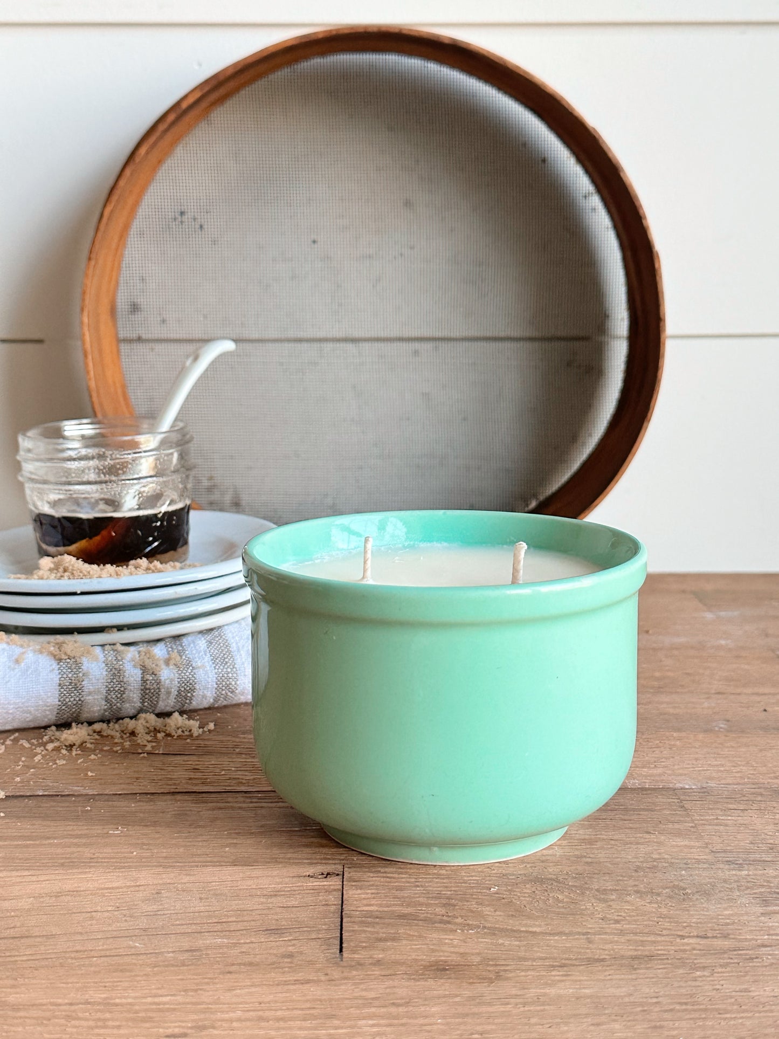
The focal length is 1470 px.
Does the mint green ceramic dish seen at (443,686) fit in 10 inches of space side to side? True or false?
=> True.
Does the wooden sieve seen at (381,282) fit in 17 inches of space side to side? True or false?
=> True.
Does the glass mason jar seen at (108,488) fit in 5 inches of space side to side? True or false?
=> True.
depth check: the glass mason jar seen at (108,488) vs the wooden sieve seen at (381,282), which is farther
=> The wooden sieve.
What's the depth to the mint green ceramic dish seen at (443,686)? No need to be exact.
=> 43 centimetres.
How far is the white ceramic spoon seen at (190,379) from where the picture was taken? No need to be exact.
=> 65 centimetres.
